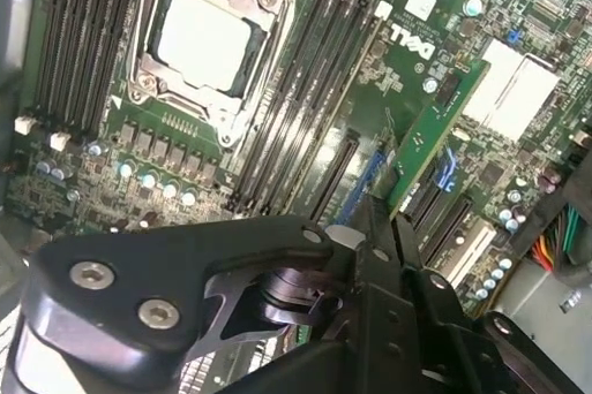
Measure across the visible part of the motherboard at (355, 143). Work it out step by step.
True size ≈ 34.7 cm
Edge pixels: (14, 143), (586, 143)
Size in pixels = 586 - 14 = 572 px
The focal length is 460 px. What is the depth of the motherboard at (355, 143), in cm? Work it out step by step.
Distance = focal length · true size / size in pixels = 460 · 34.7 / 572 = 27.9 cm
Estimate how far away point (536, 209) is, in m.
0.288
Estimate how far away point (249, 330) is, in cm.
10.7
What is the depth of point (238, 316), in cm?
10.7
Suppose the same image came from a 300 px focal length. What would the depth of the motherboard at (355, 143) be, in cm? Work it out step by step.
Distance = focal length · true size / size in pixels = 300 · 34.7 / 572 = 18.2 cm
